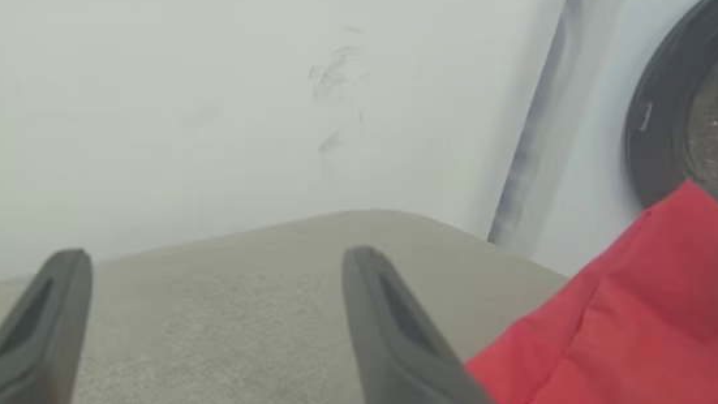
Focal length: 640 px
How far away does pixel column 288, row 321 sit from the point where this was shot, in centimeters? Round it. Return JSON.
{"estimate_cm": 41}
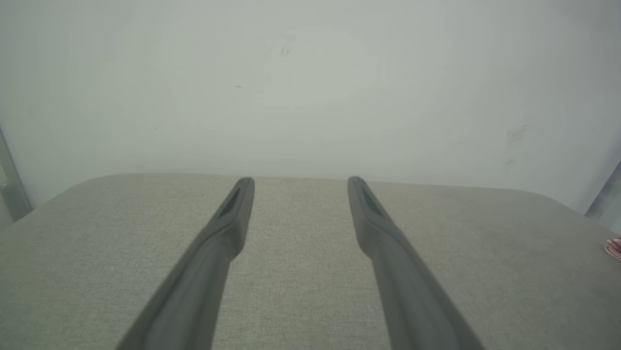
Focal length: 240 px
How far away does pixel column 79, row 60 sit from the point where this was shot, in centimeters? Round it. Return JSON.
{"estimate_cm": 51}
